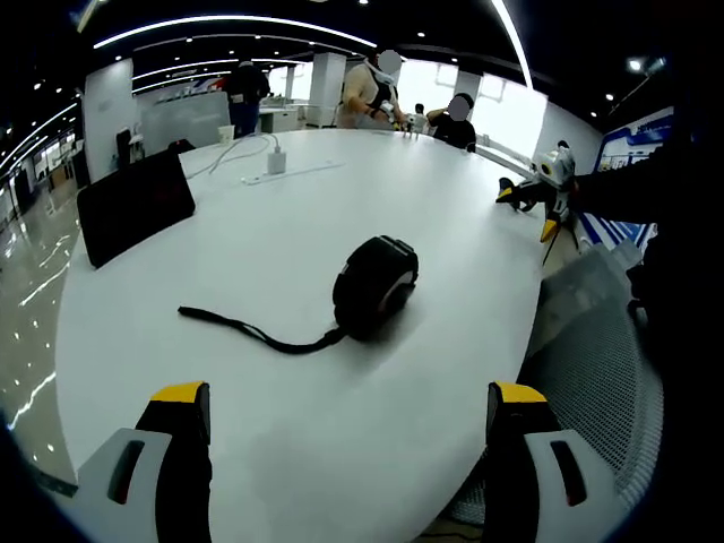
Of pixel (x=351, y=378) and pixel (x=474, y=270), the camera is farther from pixel (x=474, y=270).
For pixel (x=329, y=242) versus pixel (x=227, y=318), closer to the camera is pixel (x=227, y=318).
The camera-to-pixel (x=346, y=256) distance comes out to 33.0 cm.
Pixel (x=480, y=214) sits 54.6 cm from the camera.
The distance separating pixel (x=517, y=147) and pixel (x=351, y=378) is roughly 546.3 cm.
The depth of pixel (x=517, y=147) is 357.4 cm.
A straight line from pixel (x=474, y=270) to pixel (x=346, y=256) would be 20.5 cm long.
